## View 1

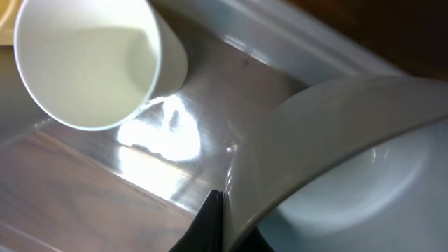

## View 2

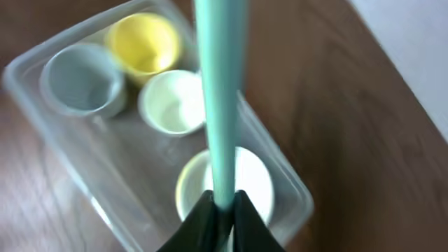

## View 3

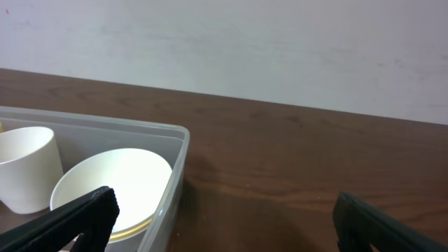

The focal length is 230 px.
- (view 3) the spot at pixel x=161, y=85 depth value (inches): 24.6
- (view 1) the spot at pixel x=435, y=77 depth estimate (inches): 7.1
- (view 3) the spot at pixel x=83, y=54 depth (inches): 24.0
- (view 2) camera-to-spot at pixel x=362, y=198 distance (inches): 15.0
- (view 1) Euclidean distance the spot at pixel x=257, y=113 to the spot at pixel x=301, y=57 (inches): 2.3
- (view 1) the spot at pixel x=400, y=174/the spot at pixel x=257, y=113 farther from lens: spot at pixel x=257, y=113
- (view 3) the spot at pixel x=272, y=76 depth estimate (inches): 22.4
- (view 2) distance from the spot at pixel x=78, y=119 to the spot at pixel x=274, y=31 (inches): 13.7
